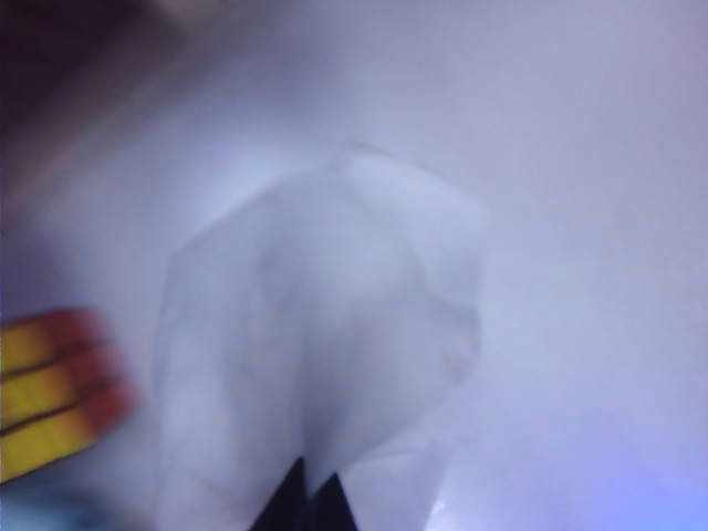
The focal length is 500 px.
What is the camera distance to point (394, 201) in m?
0.256

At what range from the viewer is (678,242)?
0.899 feet

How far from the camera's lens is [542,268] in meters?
0.267

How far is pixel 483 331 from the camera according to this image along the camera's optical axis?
10.46 inches

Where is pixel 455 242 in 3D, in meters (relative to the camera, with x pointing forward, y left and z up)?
(0.261, -0.048, 0.012)

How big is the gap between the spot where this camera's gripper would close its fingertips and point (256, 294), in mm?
166

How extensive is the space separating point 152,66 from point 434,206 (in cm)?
15.1

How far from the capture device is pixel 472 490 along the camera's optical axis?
269 millimetres

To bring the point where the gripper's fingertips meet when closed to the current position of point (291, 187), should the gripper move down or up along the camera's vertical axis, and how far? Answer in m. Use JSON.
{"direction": "up", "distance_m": 0.078}

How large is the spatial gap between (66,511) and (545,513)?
244mm

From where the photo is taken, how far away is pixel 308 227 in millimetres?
253

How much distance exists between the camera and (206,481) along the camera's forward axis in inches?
9.97

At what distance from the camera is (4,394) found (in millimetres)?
198

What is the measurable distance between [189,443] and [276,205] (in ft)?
0.416

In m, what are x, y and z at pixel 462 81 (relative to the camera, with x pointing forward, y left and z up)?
(0.256, -0.051, 0.094)

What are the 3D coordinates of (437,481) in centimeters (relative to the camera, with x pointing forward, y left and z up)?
(26.7, -3.9, -11.4)

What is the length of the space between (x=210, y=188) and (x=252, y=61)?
6.4 centimetres

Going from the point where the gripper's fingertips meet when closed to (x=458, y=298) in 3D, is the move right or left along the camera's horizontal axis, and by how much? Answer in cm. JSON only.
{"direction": "right", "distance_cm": 5.9}

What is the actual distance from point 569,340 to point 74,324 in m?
0.247

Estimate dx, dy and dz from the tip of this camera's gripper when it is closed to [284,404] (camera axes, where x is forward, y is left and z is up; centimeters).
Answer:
(15.9, 3.0, -3.2)

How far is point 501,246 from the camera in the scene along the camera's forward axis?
0.866ft

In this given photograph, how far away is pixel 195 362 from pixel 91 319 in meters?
0.053
